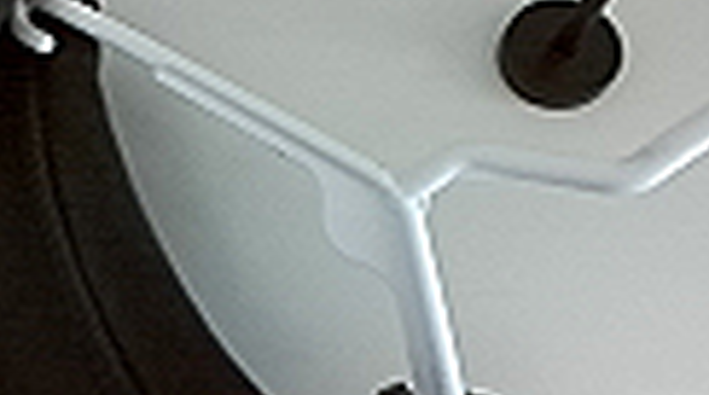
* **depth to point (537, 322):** 17cm
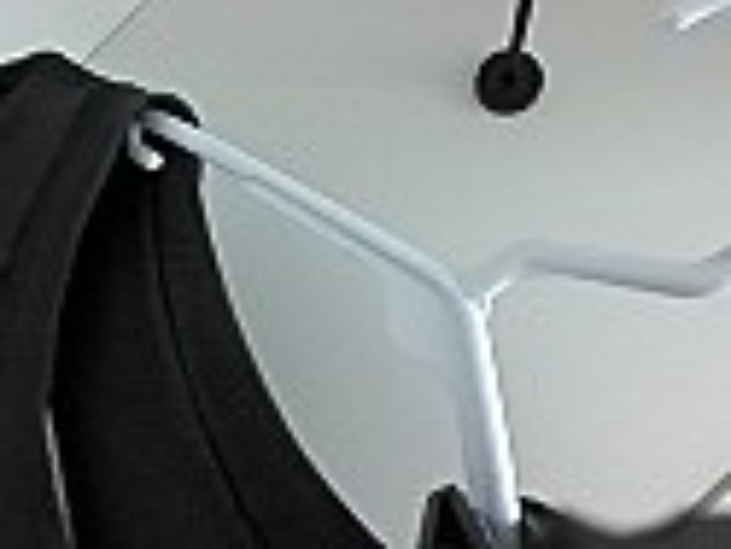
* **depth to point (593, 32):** 32cm
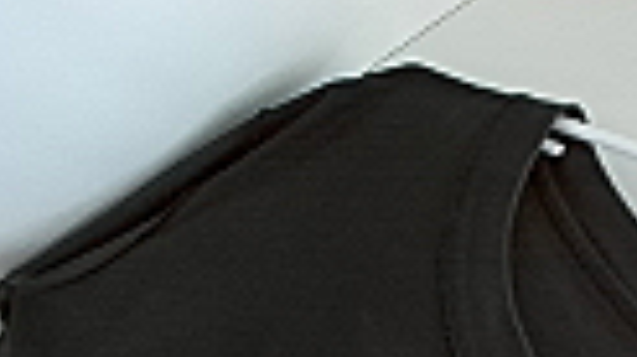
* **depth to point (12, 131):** 24cm
